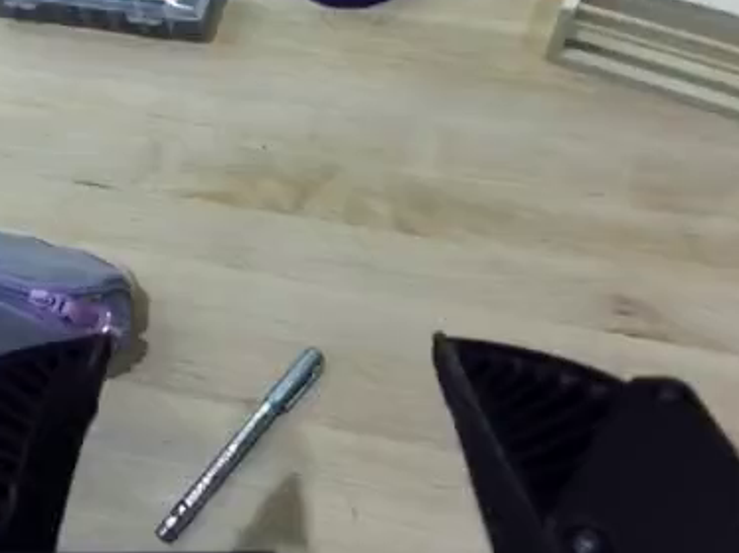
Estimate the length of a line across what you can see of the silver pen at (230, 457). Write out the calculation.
True span ≈ 14.2 cm
Endpoints: (160, 540), (321, 352)
Span in pixels = √((321 - 160)² + (540 - 352)²) = 248 px
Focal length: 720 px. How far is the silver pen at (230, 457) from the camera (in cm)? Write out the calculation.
Depth = focal length · true span / span in pixels = 720 · 14.2 / 248 = 41.2 cm
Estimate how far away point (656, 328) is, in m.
0.439
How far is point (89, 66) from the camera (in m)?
0.563
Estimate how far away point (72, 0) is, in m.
0.552
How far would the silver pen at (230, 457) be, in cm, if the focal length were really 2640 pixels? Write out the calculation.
Depth = focal length · true span / span in pixels = 2640 · 14.2 / 248 = 151.2 cm
